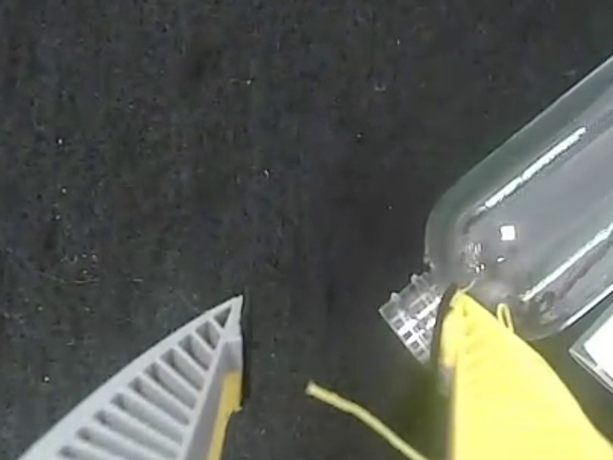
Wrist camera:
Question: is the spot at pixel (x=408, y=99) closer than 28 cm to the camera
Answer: Yes.

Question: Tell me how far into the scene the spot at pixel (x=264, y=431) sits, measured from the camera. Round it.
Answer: 18 cm.

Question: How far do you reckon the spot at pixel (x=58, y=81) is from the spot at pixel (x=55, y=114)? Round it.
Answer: 1 cm.

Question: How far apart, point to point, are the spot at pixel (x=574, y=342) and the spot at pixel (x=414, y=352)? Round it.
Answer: 5 cm.

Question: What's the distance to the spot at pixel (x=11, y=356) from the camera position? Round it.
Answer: 18 cm.

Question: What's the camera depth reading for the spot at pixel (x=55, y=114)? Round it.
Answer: 18 cm.

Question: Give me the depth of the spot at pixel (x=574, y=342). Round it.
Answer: 18 cm.

